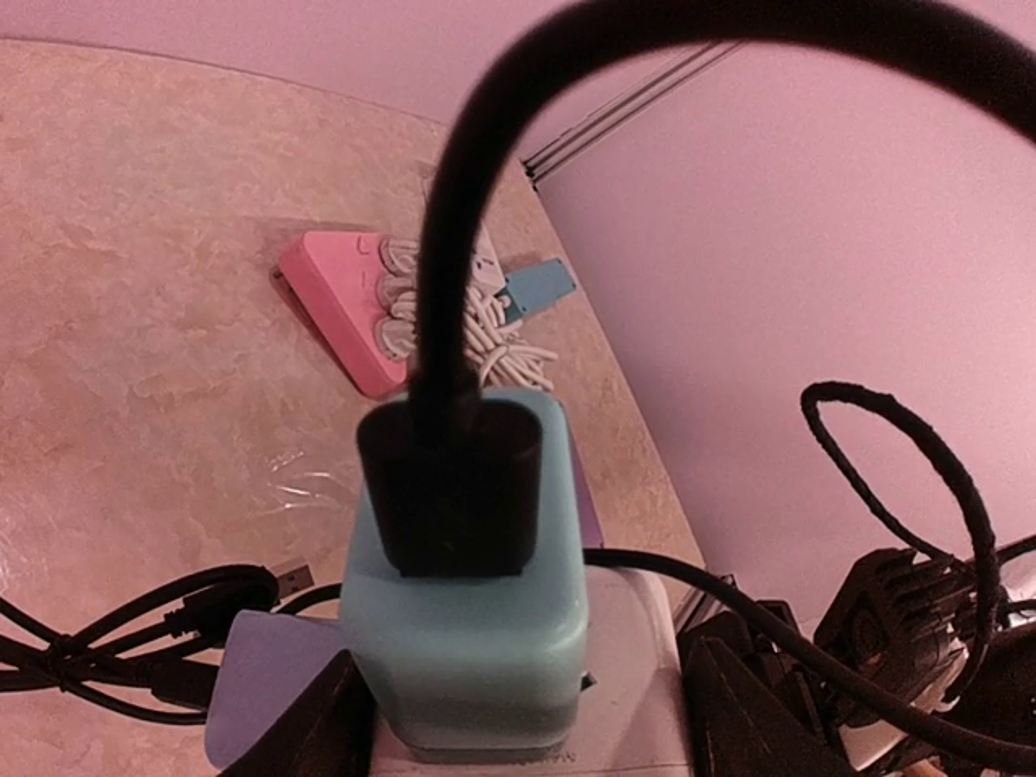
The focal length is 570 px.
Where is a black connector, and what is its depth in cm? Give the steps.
Pixel: (455, 501)
Edge pixels: (369, 492), (538, 486)
Size in pixels = √((538 - 369)² + (492 - 486)²) = 169 px
Physical size ≈ 1.7 cm
Depth = focal length × physical size / size in pixels = 570 × 1.7 / 169 = 5.7 cm
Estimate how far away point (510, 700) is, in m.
0.06
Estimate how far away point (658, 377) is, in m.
0.87
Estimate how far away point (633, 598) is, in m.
0.10
